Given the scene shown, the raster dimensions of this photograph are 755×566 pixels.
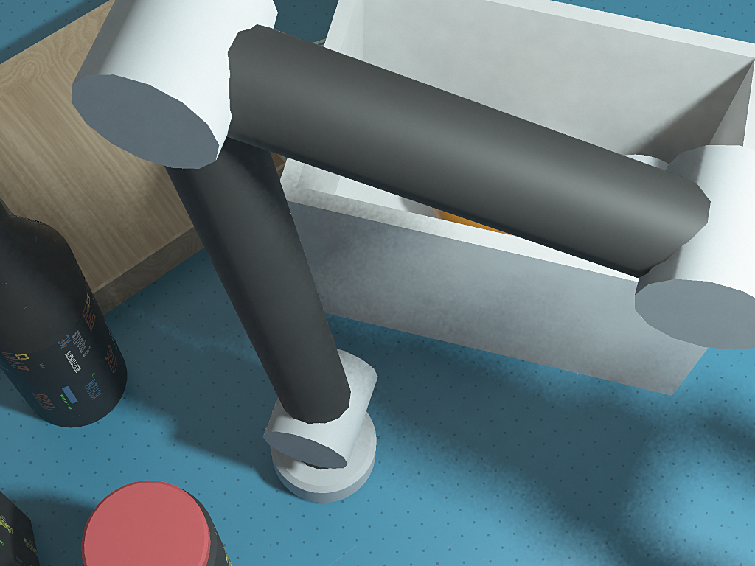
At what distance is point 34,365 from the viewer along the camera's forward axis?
0.75m

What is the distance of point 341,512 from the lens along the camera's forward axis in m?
0.84

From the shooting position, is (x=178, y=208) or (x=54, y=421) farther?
(x=178, y=208)

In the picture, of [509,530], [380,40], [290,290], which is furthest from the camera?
[380,40]

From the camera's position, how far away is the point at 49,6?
1.02 m

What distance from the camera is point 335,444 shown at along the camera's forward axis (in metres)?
0.73

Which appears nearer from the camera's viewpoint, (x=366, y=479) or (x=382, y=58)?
(x=366, y=479)

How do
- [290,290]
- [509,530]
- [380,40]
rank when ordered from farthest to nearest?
1. [380,40]
2. [509,530]
3. [290,290]

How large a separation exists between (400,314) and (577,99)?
214mm

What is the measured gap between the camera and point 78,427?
2.839ft

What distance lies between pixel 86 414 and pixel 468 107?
498 millimetres

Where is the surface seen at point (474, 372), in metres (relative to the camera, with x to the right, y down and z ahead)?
(0.073, 0.068, 0.890)

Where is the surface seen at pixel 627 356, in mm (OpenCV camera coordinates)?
(178, 52, 842)

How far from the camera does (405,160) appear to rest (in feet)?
1.43

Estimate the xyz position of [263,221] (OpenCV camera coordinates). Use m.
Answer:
(-0.050, -0.027, 0.518)

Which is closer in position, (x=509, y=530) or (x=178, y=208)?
(x=509, y=530)

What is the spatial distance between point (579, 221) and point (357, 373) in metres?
0.33

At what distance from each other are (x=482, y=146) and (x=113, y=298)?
0.52 meters

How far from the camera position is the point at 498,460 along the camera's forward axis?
2.828 ft

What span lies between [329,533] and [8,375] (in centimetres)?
24.7

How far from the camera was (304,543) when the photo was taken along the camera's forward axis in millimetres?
834

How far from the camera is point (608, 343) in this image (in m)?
0.83

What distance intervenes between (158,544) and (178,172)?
0.29 metres
